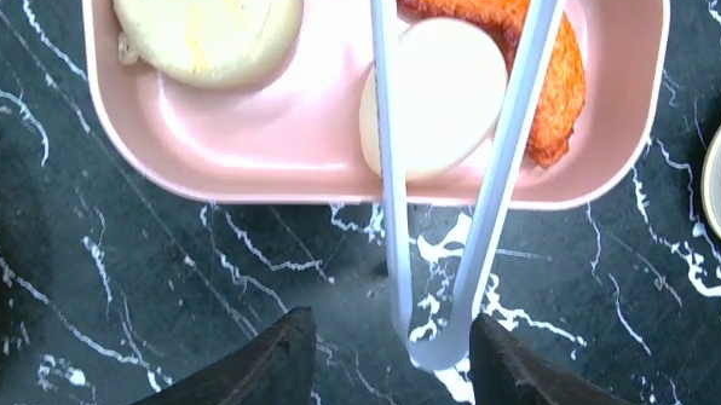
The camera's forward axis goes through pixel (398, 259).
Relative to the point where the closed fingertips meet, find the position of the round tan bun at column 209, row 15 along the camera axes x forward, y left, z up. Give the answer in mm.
5, 53, 90

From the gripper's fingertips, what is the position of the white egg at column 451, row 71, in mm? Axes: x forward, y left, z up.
26, -20, 80

